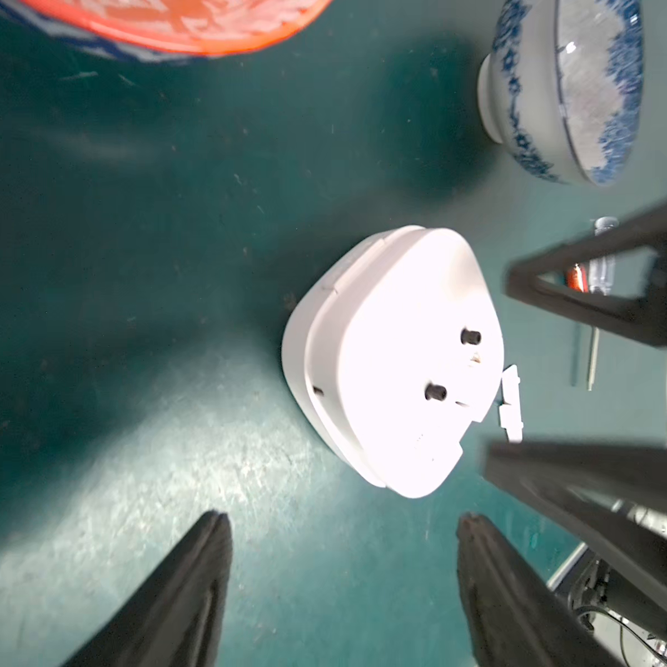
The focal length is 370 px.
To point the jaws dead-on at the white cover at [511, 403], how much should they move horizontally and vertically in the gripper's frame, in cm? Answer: It's 11.5 cm to the right and 7.4 cm down.
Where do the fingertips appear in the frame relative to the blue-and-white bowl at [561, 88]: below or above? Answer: The fingertips appear below the blue-and-white bowl at [561, 88] in the frame.
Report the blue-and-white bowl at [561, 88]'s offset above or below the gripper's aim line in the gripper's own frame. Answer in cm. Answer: The gripper should go 10.0 cm up.
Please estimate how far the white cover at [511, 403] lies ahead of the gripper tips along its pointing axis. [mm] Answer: Something like 145 mm.
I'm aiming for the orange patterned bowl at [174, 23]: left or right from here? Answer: Left, that's it.
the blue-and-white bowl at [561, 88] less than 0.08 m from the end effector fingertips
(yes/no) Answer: No.
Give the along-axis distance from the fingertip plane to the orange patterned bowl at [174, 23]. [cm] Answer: 2.7 cm forward.
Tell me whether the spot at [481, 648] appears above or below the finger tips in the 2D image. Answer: In the 2D image, the spot at [481, 648] is below the finger tips.
